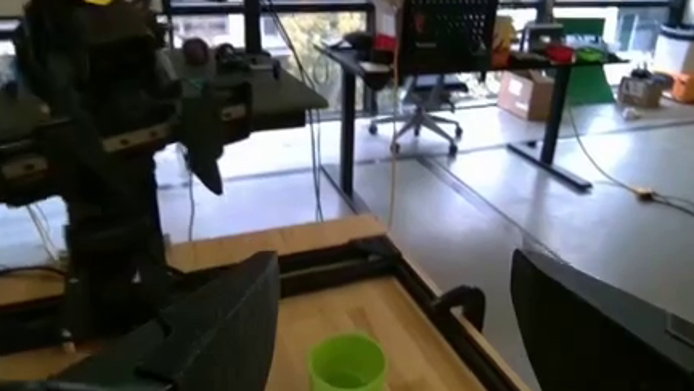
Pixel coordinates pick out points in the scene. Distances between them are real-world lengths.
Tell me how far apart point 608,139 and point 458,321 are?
3.949 metres

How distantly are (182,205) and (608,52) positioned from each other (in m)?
2.578

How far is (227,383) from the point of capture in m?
0.074

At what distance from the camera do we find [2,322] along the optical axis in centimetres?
59.4

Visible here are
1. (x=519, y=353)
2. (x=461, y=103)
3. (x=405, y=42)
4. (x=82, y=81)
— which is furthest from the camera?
(x=461, y=103)

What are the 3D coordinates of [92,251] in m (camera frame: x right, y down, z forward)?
(-0.272, 0.060, 0.559)

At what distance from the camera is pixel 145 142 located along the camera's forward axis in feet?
1.220

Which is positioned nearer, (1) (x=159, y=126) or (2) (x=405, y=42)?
(1) (x=159, y=126)

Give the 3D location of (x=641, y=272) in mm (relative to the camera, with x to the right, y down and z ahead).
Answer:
(1358, 354, 2379)

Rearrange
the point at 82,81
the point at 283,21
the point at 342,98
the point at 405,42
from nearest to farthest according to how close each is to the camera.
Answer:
the point at 82,81, the point at 405,42, the point at 342,98, the point at 283,21

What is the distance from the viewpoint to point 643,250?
2558 mm

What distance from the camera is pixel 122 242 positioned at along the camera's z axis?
56.9cm

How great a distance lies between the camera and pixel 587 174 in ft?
11.121

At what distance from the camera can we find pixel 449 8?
233.3 centimetres

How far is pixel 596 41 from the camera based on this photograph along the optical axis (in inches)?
124.26

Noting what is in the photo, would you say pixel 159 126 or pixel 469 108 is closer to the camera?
pixel 159 126

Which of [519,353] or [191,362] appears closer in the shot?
[191,362]

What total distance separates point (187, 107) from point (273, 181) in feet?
9.059

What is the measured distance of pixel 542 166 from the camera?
3515 millimetres

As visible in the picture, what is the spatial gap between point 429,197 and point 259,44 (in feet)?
6.080

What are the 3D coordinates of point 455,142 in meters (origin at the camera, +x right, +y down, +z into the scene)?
(0.793, -0.388, 3.786)

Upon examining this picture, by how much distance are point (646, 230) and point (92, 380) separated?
10.320 ft

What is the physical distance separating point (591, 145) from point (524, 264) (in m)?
4.229
